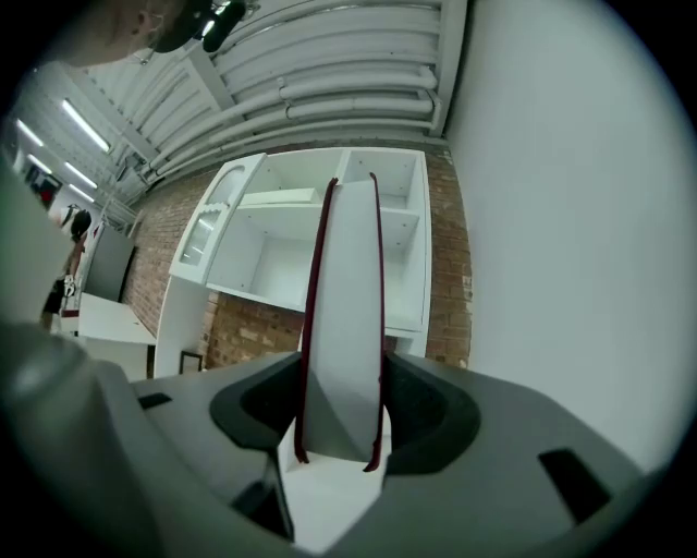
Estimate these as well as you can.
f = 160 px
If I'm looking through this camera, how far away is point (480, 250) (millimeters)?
Roughly 612 mm
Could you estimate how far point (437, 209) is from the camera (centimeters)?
Roughly 78.9 cm
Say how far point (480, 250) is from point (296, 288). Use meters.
Roughly 0.828 m
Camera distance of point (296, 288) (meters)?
Roughly 0.686 m
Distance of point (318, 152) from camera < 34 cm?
No
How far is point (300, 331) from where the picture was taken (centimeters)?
Roughly 69.9 cm
